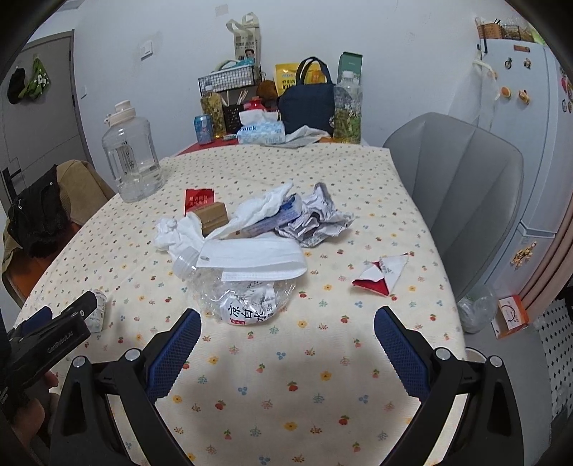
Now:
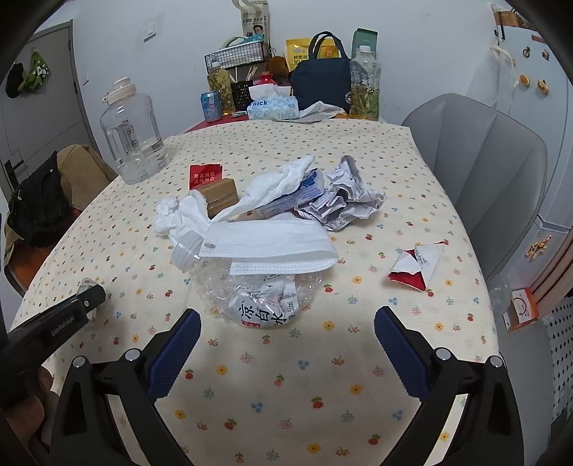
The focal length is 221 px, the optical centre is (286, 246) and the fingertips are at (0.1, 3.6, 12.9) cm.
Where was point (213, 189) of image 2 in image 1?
[206, 211]
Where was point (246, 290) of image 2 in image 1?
[234, 293]
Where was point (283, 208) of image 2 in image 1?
[266, 228]
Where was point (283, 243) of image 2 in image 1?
[265, 256]
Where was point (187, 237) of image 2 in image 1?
[185, 252]
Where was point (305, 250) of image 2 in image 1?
[281, 261]
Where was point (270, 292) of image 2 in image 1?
[253, 295]
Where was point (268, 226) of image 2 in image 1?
[253, 243]
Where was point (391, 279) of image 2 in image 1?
[355, 285]
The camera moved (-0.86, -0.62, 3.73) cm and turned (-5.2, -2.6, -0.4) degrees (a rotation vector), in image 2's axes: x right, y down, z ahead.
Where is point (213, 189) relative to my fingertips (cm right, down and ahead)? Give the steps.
Match in image 1: (206, 211)
Lens distortion: small
Corrected for the turn = (206, 211) rotated by (5.2, 2.6, 0.4) degrees = (216, 190)
Shift in x = 216 − 213 = 3 px, too small to triangulate
Depth ≈ 22.6 cm
Right of the camera ≈ -7.9 cm
Down from the camera ≈ -6.2 cm
From the fingertips = (right, down, depth) − fingertips = (-7.9, -6.2, 22.6) − (0.1, 3.6, 12.9) = (-8.0, -9.8, 9.7) cm
Would the fingertips close on that exact spot? no
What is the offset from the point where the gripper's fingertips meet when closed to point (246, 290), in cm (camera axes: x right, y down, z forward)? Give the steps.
Match in image 1: (234, 293)
Lens distortion: too large to triangulate
Depth ≈ 14.2 cm
Right of the camera = (x − centre x) × depth ÷ focal length = (246 − 286) × 14.2 ÷ 221 = -2.6 cm
Down from the camera = (y − centre y) × depth ÷ focal length = (290 − 246) × 14.2 ÷ 221 = 2.8 cm
From the fingertips = (right, down, depth) − fingertips = (-2.6, 2.8, 14.2) − (0.1, 3.6, 12.9) = (-2.7, -0.8, 1.3) cm
Would the fingertips close on that exact spot? maybe
